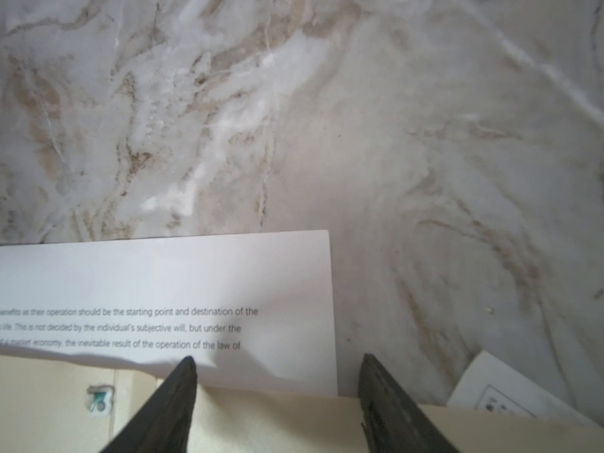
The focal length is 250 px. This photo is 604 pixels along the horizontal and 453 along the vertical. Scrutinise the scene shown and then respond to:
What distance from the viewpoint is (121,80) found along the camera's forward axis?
0.12 m

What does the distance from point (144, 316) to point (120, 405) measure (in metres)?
0.04

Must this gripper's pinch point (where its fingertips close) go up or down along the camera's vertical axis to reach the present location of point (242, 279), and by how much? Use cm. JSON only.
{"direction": "up", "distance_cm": 2.9}

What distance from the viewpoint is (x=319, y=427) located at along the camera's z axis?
0.10 meters

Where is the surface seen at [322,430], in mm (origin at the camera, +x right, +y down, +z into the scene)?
(7, 73, 99)

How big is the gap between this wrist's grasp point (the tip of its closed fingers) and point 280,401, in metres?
0.02

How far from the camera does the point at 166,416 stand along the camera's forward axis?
0.217 ft

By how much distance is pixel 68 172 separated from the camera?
0.375 ft

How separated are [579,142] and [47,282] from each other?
23.0cm

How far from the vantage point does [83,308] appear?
4.23 inches

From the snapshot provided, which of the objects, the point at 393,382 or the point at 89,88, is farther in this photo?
the point at 89,88

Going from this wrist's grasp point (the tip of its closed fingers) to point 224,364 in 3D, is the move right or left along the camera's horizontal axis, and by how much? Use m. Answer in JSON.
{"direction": "left", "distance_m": 0.023}

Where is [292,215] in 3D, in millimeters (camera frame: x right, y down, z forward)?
(-5, -4, 107)

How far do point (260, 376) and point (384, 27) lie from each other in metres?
0.15

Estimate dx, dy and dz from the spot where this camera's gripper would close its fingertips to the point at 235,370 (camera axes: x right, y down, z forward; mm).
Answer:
(-18, 6, 8)

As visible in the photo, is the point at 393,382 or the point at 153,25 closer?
the point at 393,382

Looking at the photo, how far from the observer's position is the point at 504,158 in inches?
4.16

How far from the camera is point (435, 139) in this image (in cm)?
10.8

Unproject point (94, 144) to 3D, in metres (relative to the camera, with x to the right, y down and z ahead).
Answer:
(-0.102, -0.038, 0.115)

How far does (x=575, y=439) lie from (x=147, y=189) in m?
0.18

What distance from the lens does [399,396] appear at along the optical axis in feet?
0.25

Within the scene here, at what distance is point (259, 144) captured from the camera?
0.11m

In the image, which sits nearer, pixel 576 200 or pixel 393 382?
pixel 393 382

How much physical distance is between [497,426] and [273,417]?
0.263 feet

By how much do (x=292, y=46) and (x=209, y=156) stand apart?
60mm
